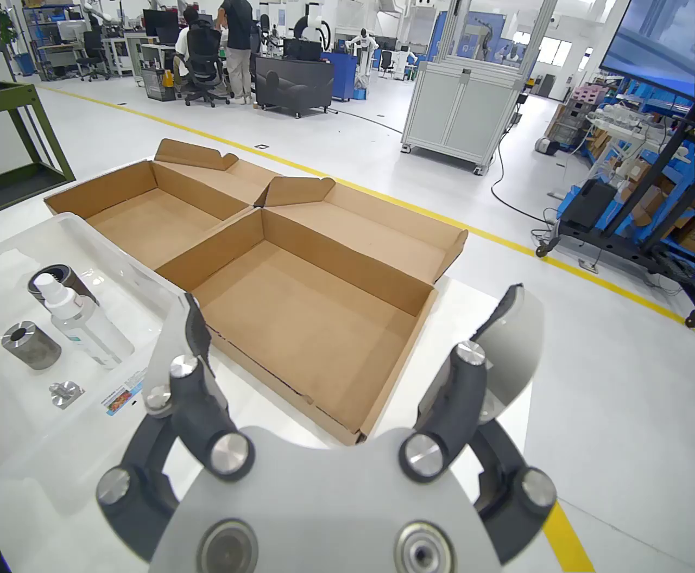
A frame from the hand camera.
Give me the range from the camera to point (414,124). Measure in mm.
2321 mm
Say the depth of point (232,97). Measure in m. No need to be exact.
3.49 m
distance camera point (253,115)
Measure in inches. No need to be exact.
121 in
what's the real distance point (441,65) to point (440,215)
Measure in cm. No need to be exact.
128 cm
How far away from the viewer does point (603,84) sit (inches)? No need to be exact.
118 in
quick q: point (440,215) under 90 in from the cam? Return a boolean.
true
